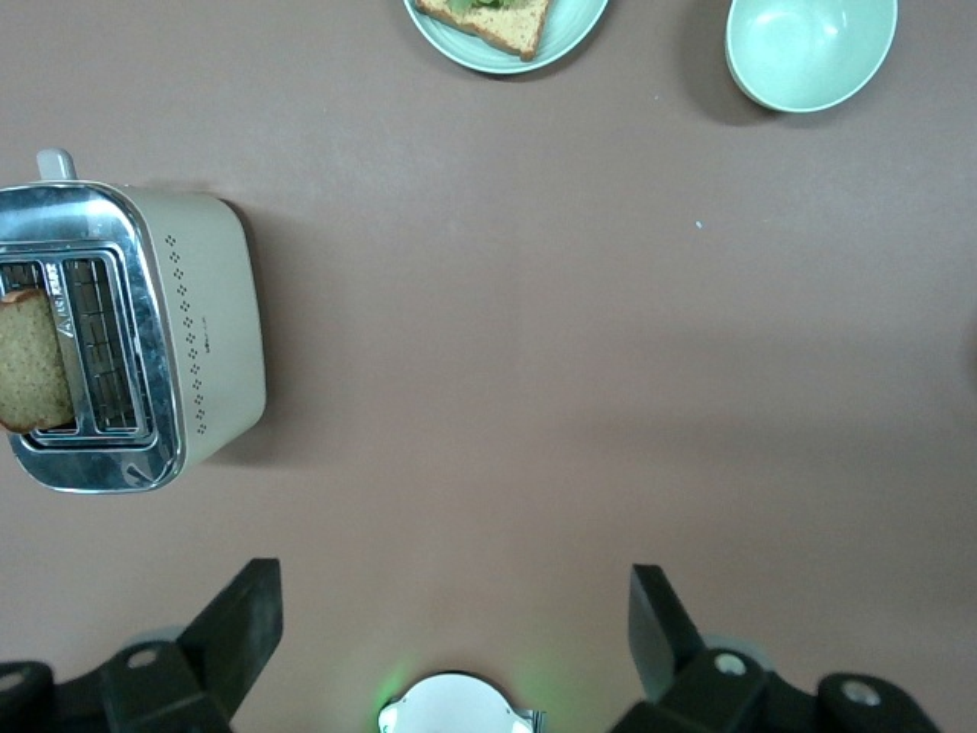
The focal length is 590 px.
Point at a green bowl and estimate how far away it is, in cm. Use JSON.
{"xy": [799, 54], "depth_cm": 52.1}
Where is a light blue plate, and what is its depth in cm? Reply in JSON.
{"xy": [486, 60], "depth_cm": 54.3}
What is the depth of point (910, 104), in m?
0.537
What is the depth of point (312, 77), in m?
0.569
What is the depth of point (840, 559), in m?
0.640
